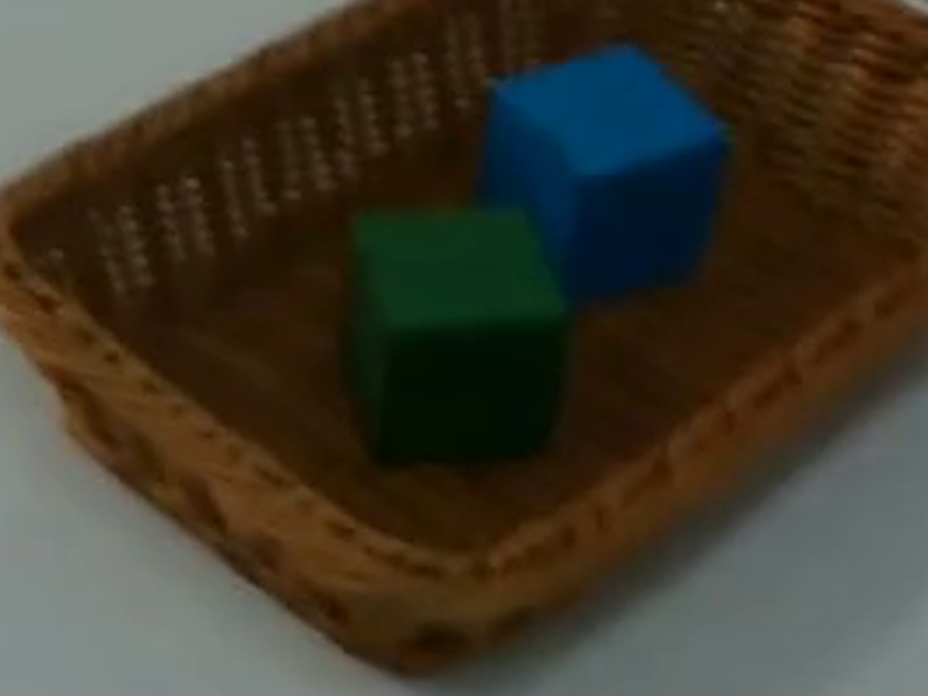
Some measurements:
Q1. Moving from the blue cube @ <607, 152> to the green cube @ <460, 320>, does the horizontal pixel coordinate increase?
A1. no

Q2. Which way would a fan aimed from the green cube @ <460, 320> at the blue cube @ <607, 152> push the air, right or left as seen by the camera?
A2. right

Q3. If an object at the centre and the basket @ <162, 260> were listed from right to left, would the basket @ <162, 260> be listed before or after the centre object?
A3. after

